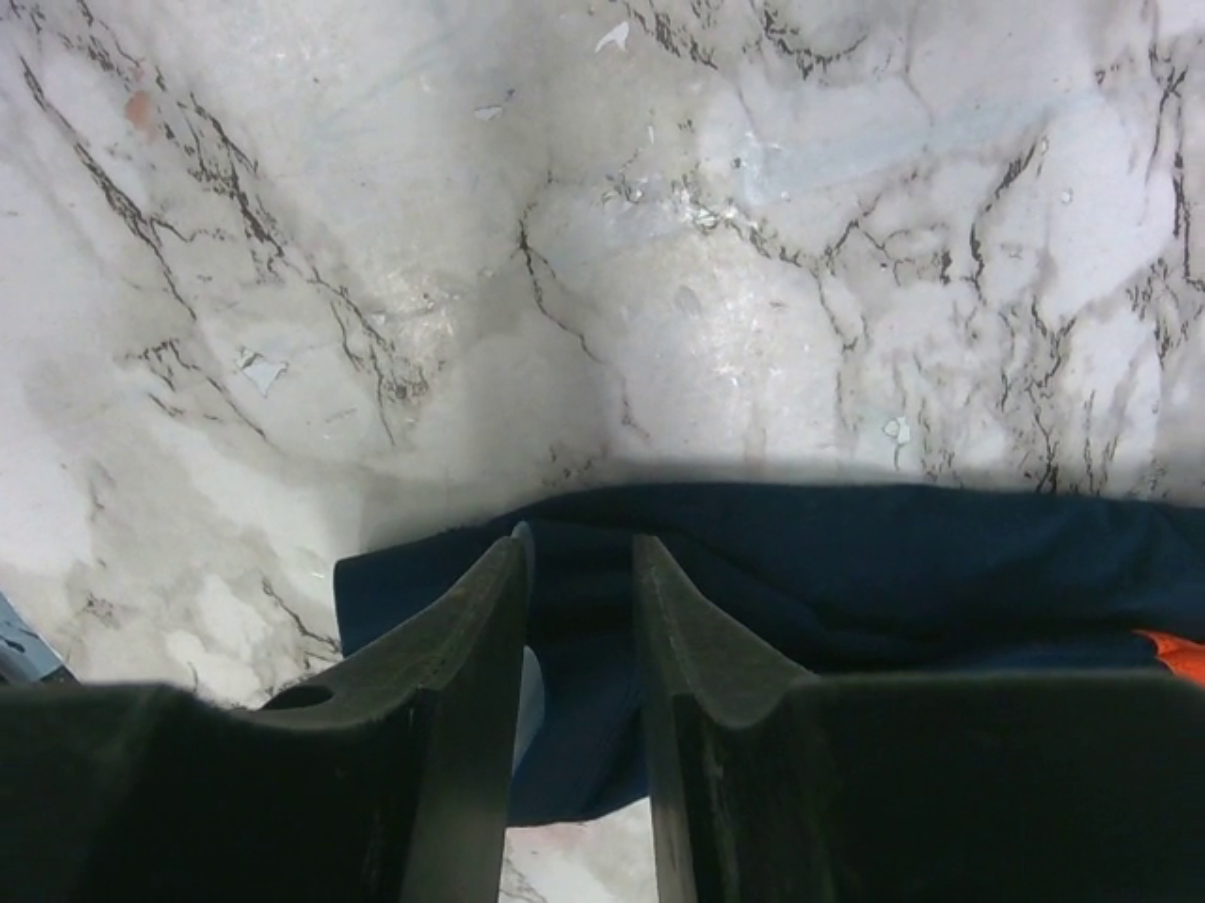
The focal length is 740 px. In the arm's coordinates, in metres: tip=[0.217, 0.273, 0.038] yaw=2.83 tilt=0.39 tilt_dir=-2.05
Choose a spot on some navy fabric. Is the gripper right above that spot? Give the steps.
Navy fabric: at (868, 578)
Spot straight below the gripper: (573, 493)
Offset right in the picture ~ 0.069 m
Offset up in the picture ~ -0.021 m
Picture right, in the arm's axes = (cos(yaw), sin(yaw)) = (cos(2.83), sin(2.83)) = (-0.952, 0.307)
Picture up, in the arm's axes = (-sin(yaw), cos(yaw)) = (-0.307, -0.952)
Move = offset right * picture right + offset up * picture up = 0.069 * (-0.952, 0.307) + (-0.021) * (-0.307, -0.952) = (-0.059, 0.041) m
Target = tip + move = (0.217, 0.273) + (-0.059, 0.041) = (0.158, 0.314) m
Length of the move = sqrt((-0.059)**2 + 0.041**2) = 0.072 m
Lined up (within 0.02 m)? 0.072 >= 0.02, so no
